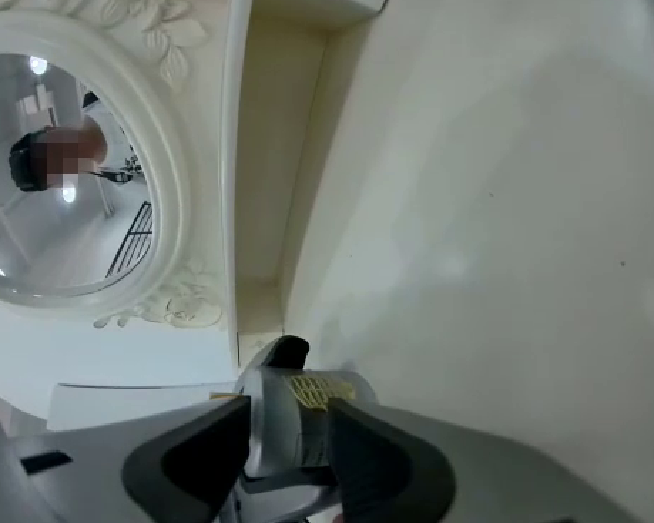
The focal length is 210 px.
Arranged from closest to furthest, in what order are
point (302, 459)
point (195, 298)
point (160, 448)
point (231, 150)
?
point (160, 448)
point (302, 459)
point (231, 150)
point (195, 298)

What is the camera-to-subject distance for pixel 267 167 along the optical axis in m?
0.257

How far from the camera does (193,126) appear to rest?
7.59 inches

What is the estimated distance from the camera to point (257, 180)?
263 millimetres

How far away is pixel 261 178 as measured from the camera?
264 mm

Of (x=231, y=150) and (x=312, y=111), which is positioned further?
(x=312, y=111)

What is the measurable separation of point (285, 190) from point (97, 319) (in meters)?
0.480

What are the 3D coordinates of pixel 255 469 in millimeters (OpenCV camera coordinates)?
(-31, 102, 73)

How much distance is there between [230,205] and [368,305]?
13.2 cm

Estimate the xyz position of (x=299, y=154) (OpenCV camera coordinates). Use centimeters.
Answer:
(-3.0, -13.6, 26.1)

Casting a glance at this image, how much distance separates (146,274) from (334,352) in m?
0.323

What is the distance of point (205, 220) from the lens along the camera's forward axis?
0.899 ft

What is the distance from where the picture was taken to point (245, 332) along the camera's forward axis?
30.0cm

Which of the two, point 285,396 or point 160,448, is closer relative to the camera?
point 160,448

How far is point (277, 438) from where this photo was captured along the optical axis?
0.082 m

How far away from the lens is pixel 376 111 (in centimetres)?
13.1

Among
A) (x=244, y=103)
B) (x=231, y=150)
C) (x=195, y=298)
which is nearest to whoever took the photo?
(x=231, y=150)

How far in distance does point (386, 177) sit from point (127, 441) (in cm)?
17.3

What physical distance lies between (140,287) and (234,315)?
0.695 ft

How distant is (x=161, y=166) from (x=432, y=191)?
0.263 meters

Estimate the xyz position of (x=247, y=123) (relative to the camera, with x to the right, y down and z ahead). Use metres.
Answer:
(-0.082, -0.157, 0.212)

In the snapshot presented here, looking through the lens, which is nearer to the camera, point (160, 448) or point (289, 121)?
point (160, 448)

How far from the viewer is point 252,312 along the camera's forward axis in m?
0.323
